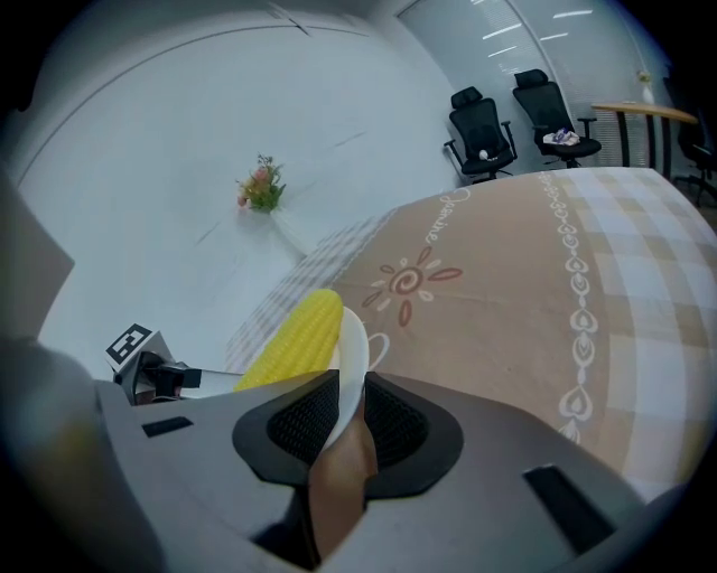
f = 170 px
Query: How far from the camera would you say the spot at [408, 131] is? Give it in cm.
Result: 99.4
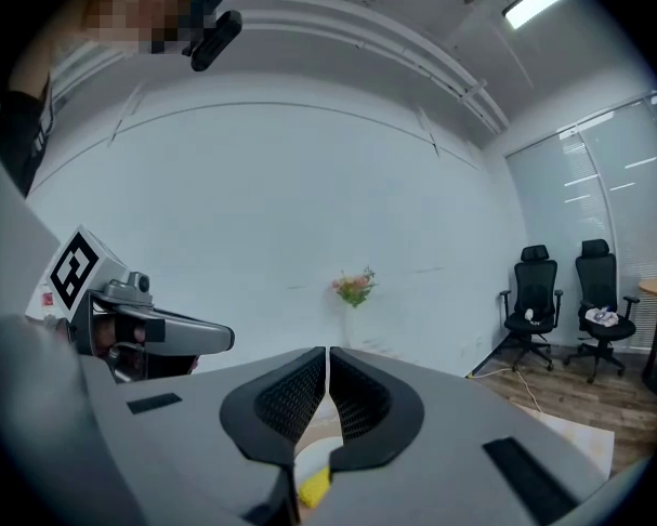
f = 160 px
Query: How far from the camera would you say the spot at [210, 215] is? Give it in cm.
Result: 62.7
